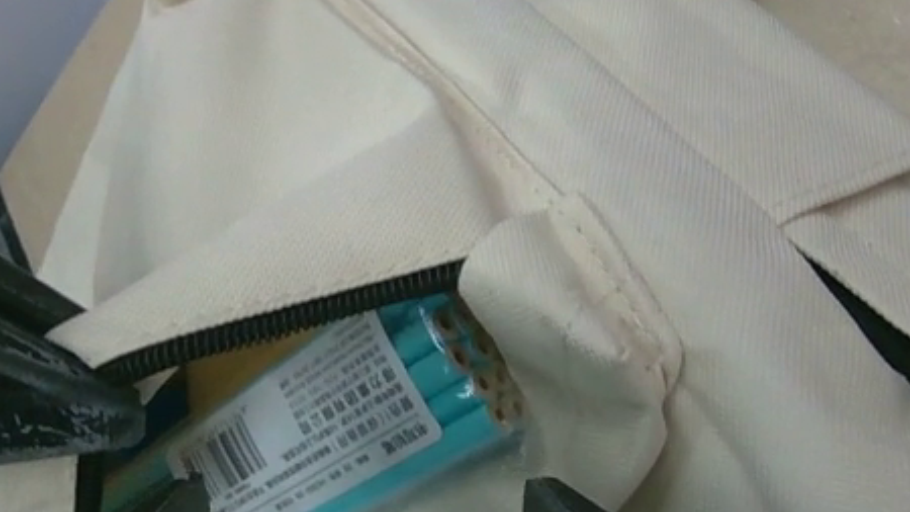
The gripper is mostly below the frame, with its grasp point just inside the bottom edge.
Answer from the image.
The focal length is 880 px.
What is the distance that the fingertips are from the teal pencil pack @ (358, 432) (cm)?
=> Roughly 3.6 cm.
